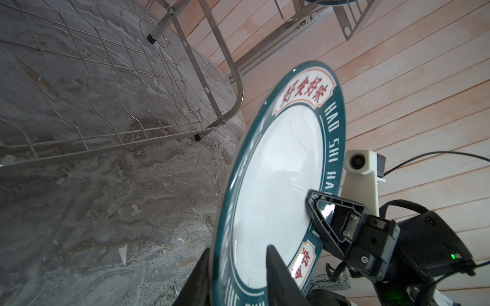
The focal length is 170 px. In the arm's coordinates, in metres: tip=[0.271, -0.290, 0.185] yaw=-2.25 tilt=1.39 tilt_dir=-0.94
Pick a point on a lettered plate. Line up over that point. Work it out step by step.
Lettered plate: pixel (290, 154)
Going straight down, the gripper lands at: (92, 296)
Gap right in the image ≈ 0.030 m
Gap up in the image ≈ 0.079 m
Image right, in the arm's axes = (cos(yaw), sin(yaw)) = (cos(-2.25), sin(-2.25)) = (-0.628, -0.778)
Image up, in the arm's axes = (-sin(yaw), cos(yaw)) = (0.778, -0.628)
Move = gap right × image right + gap up × image up = 0.030 × (-0.628, -0.778) + 0.079 × (0.778, -0.628) = (0.043, -0.073) m
Goal = tip + move = (0.271, -0.290) + (0.043, -0.073) = (0.314, -0.363) m
Distance to move = √(0.043² + (-0.073)²) = 0.085 m
Lined up before moving (within 0.02 m)? 0.085 ≥ 0.02, so no
